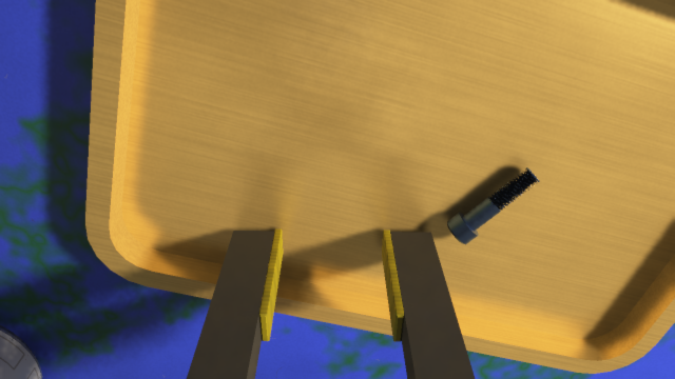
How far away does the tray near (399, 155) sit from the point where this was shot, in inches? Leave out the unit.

5.7

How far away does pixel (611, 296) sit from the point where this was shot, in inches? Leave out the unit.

6.8

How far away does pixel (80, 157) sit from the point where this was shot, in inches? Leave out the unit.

5.7

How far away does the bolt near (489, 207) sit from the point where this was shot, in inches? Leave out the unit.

5.7

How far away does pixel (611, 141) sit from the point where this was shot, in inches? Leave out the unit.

5.7

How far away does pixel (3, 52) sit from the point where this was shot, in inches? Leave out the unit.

5.1

